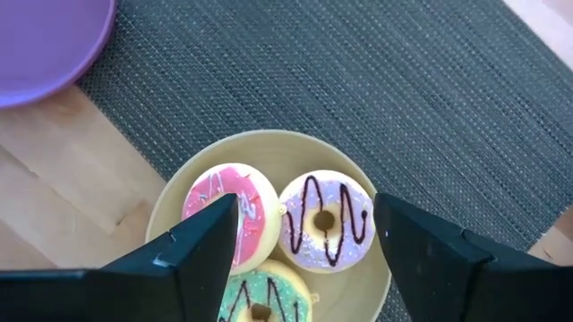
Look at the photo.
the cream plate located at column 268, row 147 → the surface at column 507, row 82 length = 23.6 cm.
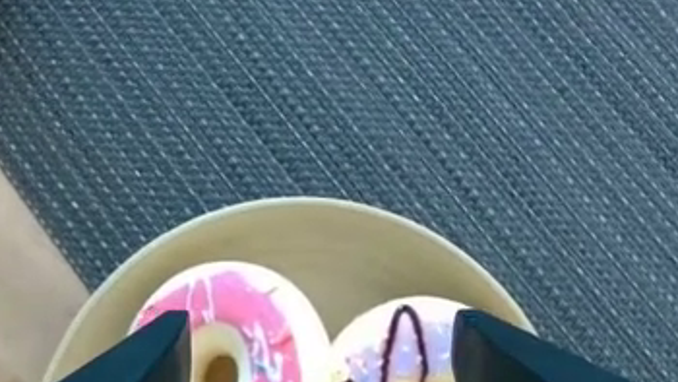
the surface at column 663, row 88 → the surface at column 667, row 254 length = 7.1 cm.
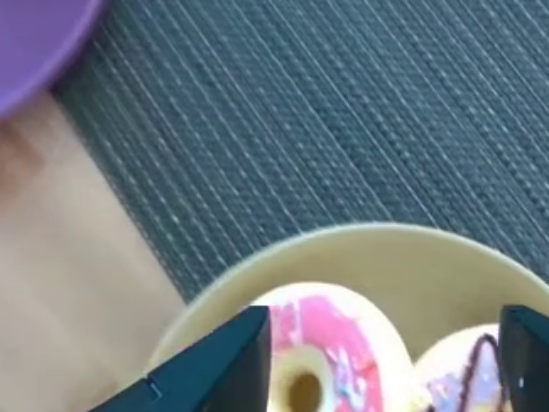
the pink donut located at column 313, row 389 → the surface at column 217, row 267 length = 7.2 cm.
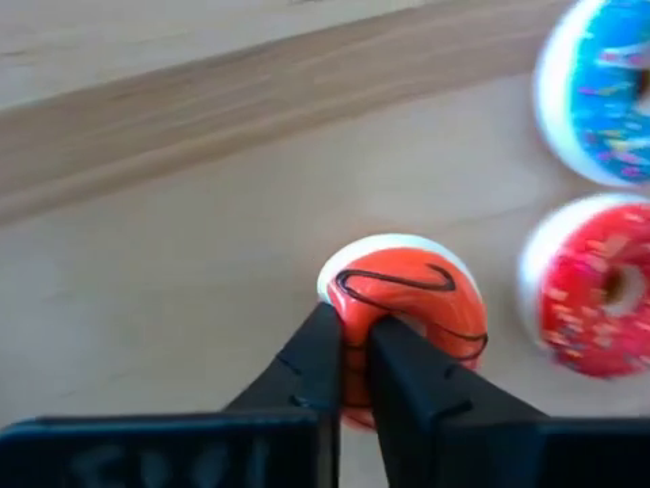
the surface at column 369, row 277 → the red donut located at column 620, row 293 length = 7.9 cm.
